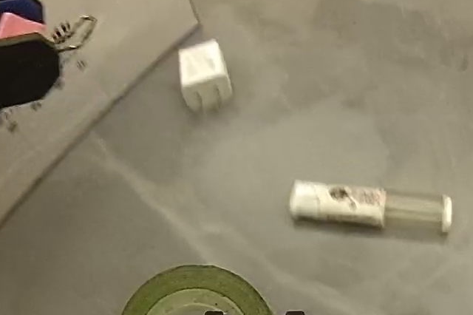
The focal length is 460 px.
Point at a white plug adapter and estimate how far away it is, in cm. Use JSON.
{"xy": [204, 78], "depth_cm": 27.7}
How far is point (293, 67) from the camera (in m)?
0.299
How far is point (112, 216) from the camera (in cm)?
26.3
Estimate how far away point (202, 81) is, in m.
0.278
